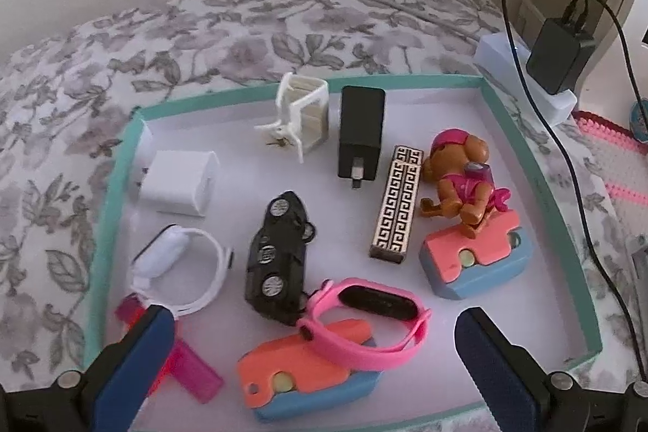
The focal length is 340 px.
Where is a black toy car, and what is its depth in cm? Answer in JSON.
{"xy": [277, 257], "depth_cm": 16.6}
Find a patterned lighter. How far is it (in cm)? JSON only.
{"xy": [396, 203], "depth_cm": 19.7}
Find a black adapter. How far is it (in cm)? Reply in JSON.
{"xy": [560, 51], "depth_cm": 20.2}
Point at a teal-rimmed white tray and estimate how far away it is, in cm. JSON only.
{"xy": [108, 217], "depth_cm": 18.9}
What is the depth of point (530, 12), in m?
0.397
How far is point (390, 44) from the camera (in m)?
0.309
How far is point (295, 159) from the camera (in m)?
0.235
